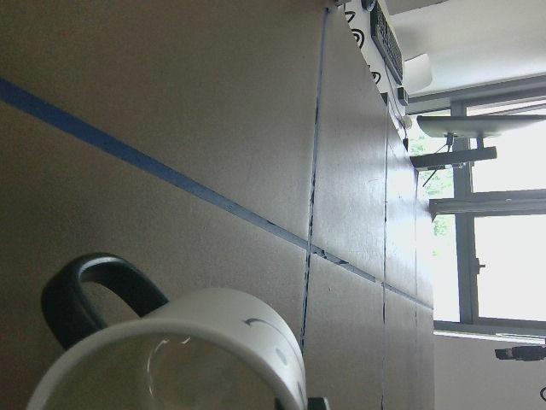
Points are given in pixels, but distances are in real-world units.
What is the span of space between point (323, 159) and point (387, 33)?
3.658ft

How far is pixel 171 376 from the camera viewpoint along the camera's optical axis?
0.607 feet

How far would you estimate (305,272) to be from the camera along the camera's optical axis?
0.46 metres

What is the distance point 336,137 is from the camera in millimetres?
582

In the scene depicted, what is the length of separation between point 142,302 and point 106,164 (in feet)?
0.27

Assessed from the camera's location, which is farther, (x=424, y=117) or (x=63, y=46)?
(x=424, y=117)

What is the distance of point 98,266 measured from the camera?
0.574 feet

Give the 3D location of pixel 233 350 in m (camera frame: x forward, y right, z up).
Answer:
(0.121, -0.012, -0.044)

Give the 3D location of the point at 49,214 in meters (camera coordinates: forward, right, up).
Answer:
(0.192, -0.108, -0.004)

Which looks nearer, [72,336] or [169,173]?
[72,336]

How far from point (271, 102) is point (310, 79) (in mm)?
123

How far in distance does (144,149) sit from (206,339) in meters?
0.16

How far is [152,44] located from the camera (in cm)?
25.9

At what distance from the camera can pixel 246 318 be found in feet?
0.48

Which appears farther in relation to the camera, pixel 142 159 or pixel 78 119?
pixel 142 159

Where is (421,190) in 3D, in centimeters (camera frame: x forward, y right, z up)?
(133.6, 49.6, 5.8)

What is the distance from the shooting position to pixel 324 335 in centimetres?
50.3

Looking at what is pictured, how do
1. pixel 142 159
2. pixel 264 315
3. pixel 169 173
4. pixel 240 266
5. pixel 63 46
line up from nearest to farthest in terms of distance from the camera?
pixel 264 315
pixel 63 46
pixel 142 159
pixel 169 173
pixel 240 266

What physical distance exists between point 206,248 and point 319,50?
1.181 ft

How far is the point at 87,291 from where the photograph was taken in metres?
0.20

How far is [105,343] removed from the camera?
0.12 meters

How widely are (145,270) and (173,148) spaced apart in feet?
0.28

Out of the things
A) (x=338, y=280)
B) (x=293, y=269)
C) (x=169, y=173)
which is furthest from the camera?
(x=338, y=280)
